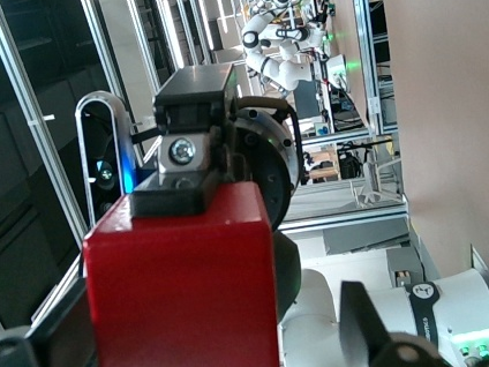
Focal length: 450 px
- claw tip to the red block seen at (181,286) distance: 4 cm
